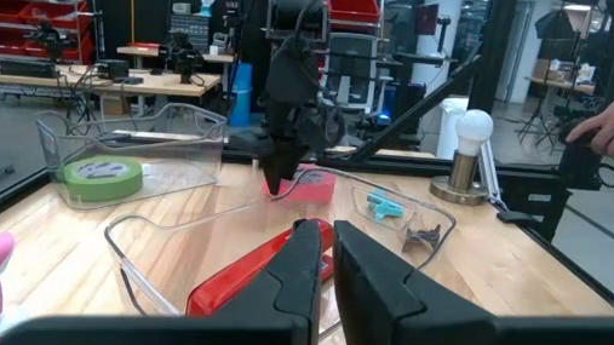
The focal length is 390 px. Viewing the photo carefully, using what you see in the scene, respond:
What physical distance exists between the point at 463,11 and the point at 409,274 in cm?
474.2

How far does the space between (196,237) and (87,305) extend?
154mm

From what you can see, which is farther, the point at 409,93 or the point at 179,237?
the point at 409,93

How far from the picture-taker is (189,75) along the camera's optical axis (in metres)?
2.108

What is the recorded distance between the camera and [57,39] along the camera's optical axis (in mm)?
2328

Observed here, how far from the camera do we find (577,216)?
2.824m

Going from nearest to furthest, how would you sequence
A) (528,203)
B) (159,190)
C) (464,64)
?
(159,190) < (464,64) < (528,203)

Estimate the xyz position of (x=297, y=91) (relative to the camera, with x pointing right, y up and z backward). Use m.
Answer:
(-0.012, 0.097, -0.469)

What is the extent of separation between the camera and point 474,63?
72.2cm

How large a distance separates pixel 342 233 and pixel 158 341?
66mm

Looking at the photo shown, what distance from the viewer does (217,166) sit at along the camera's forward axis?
2.128 feet

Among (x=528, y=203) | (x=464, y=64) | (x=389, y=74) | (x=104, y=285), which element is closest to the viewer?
(x=104, y=285)

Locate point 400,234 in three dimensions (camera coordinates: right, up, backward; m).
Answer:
(0.128, -0.085, -0.544)

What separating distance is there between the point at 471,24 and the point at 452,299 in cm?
478.0

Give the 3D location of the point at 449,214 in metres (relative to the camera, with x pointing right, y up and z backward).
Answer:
(0.221, -0.066, -0.613)

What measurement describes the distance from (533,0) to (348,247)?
539.1 cm

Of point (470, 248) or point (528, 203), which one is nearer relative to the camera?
point (470, 248)

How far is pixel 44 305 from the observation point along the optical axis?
340 mm

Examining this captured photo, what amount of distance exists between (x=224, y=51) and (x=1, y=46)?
6.892ft

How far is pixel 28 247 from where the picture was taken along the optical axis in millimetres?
423

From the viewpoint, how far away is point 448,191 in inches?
26.51

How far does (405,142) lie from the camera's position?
0.787 meters

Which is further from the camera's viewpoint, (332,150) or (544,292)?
(332,150)
